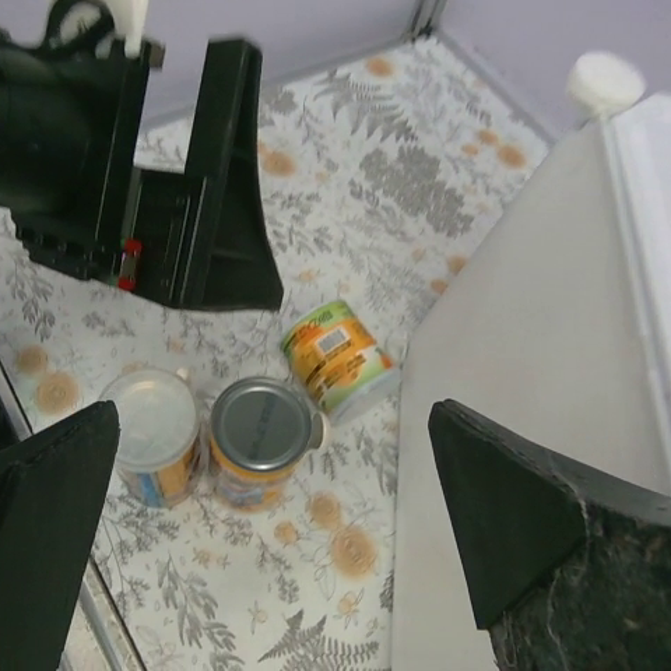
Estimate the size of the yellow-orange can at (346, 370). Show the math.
Physical span ≈ 9.5 cm
Endpoints: (305, 316), (372, 405)
Span in pixels = √((372 - 305)² + (405 - 316)²) = 111 px
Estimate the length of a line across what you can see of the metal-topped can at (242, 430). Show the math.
Physical span ≈ 6.4 cm
Endpoints: (213, 406), (292, 472)
Span in pixels = √((292 - 213)² + (472 - 406)²) = 103 px
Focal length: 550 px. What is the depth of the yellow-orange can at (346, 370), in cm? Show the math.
Depth = focal length × physical span / span in pixels = 550 × 9.5 / 111 = 47.1 cm
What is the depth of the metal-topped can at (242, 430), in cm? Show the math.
Depth = focal length × physical span / span in pixels = 550 × 6.4 / 103 = 34.2 cm
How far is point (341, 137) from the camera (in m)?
0.670
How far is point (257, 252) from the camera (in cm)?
24.6
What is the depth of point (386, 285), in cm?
57.9
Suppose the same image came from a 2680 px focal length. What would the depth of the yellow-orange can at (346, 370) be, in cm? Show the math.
Depth = focal length × physical span / span in pixels = 2680 × 9.5 / 111 = 229.4 cm
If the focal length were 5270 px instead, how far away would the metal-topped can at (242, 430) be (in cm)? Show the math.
Depth = focal length × physical span / span in pixels = 5270 × 6.4 / 103 = 327.5 cm
